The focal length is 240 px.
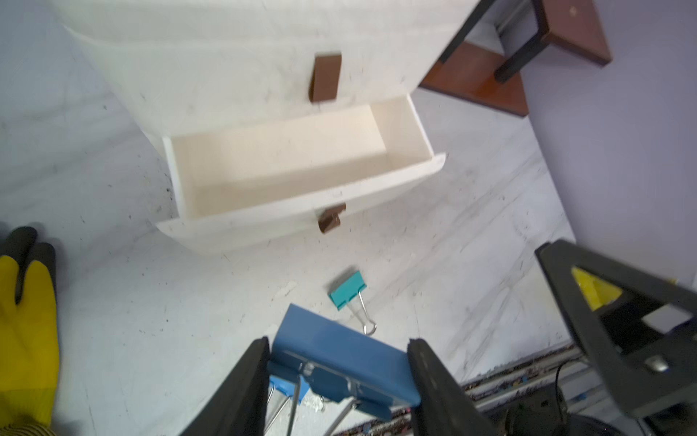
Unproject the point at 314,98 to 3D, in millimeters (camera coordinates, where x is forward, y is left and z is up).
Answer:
(192, 23, 85)

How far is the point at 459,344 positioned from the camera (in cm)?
37.3

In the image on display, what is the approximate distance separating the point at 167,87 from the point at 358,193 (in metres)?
0.15

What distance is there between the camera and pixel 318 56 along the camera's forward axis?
163 millimetres

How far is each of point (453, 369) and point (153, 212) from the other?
1.499 feet

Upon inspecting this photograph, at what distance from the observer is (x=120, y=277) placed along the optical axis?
27.7 cm

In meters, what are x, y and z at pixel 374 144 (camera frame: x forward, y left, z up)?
(0.333, -0.042, 0.090)

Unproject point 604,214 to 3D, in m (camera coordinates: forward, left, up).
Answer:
(0.489, -0.524, 0.001)

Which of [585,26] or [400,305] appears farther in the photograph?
[585,26]

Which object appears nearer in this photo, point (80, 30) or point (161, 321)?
point (80, 30)

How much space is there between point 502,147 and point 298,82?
0.52 m

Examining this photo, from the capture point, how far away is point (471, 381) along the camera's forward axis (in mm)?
364

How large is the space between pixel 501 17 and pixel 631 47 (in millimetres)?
291

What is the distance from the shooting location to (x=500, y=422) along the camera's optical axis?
0.35 metres

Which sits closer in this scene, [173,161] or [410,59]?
[173,161]

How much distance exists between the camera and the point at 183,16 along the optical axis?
0.11m

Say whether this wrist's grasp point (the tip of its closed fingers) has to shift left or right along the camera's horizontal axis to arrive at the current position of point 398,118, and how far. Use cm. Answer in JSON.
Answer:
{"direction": "right", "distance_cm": 6.7}

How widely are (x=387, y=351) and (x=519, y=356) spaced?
45.0 cm

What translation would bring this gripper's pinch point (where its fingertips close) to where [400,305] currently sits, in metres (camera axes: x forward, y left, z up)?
(0.267, -0.084, -0.076)

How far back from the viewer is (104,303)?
0.875 feet

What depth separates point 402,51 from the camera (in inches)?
7.66

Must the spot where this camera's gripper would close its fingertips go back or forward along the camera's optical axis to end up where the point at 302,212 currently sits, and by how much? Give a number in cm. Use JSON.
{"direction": "forward", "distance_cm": 12.3}

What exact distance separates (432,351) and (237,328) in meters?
0.28

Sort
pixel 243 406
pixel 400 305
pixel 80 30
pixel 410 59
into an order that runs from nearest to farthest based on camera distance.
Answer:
pixel 243 406
pixel 80 30
pixel 410 59
pixel 400 305

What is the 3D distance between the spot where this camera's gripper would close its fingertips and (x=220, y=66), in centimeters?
15.6

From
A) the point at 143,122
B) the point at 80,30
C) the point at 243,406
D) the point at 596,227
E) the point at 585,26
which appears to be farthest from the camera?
the point at 596,227

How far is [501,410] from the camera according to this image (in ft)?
1.17
